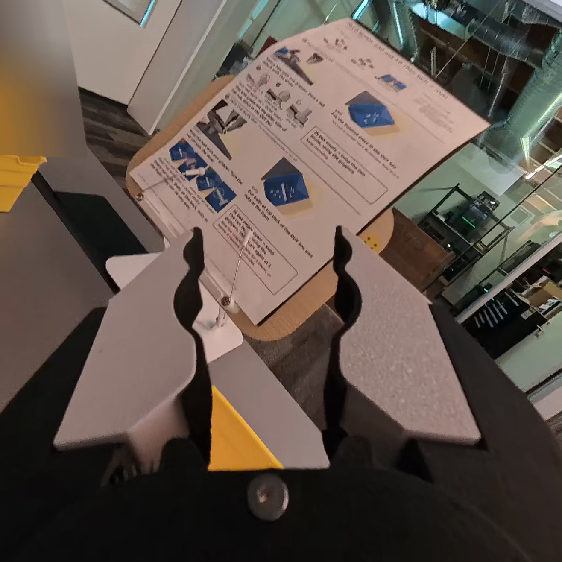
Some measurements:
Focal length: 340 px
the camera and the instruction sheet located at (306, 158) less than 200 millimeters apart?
No
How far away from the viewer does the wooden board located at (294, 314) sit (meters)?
Roughly 0.41 meters.
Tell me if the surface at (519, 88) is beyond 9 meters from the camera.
No
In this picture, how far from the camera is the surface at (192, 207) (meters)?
Around 0.45 meters.
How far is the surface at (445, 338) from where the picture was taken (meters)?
It's 0.08 meters away.
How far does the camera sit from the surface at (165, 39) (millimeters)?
Depth: 3001 millimeters.
